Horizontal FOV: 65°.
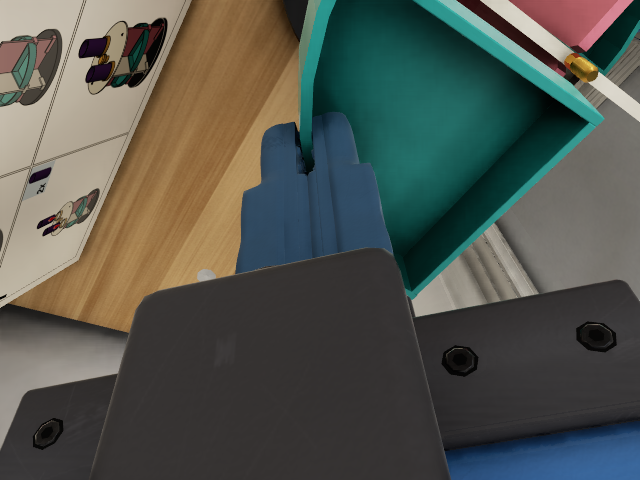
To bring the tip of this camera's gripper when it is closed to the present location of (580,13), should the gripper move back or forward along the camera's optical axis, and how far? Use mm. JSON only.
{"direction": "forward", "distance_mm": 34}

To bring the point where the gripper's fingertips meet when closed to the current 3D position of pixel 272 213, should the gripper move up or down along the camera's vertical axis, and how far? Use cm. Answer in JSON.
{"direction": "down", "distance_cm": 2.0}

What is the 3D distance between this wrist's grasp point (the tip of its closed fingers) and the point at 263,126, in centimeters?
24.0

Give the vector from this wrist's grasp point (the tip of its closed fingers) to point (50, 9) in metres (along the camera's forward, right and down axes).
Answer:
(0.063, -0.116, -0.075)

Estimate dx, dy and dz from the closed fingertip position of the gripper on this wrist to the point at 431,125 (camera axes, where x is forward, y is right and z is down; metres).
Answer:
(0.000, 0.036, -0.010)

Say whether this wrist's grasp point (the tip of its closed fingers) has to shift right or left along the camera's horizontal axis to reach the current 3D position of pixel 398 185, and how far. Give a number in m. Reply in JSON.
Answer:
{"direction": "right", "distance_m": 0.029}

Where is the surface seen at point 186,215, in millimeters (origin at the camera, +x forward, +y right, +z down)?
(430, -114, -21)

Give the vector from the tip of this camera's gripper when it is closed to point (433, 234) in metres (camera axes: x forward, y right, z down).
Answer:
(0.026, 0.043, 0.024)

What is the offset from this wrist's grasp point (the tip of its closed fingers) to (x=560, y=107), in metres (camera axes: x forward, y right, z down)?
(-0.007, 0.073, -0.014)

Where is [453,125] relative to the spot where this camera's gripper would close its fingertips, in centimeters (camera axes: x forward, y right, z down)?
(0.0, 4.3, -1.0)

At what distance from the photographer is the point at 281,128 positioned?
0.144 m

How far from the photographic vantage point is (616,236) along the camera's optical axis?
112.8 centimetres

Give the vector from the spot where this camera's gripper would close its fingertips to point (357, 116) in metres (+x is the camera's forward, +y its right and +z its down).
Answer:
(-0.004, 0.013, -0.012)

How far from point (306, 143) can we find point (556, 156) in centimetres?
7.2

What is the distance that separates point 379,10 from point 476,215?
0.234ft

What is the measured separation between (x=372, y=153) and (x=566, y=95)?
0.057 metres

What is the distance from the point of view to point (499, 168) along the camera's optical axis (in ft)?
0.536

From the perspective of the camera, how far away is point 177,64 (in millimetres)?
345

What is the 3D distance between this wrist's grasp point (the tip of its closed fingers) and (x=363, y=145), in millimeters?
17

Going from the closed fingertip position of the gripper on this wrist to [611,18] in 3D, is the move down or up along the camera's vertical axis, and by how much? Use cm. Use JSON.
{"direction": "up", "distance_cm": 5.4}
